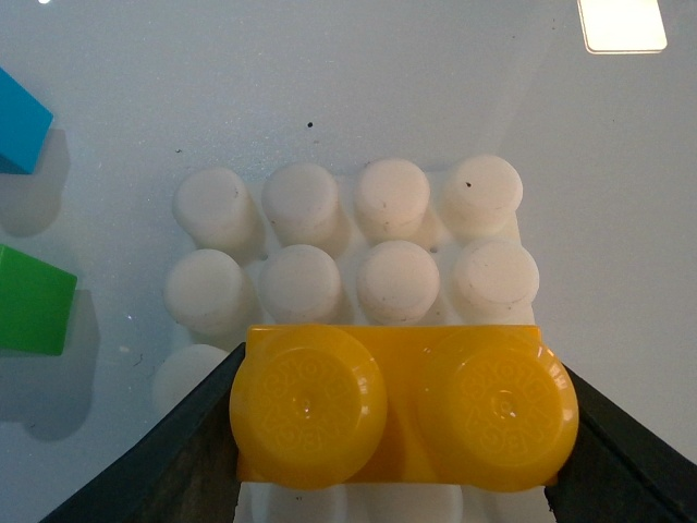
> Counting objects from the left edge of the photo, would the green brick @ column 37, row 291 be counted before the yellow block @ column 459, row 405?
Yes.
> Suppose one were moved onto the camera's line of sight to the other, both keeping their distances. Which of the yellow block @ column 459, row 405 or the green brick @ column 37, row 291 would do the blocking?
The yellow block.
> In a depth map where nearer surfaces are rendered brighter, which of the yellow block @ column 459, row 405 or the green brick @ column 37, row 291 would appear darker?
The green brick.
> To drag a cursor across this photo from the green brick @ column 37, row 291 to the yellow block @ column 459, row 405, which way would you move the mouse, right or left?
Right.
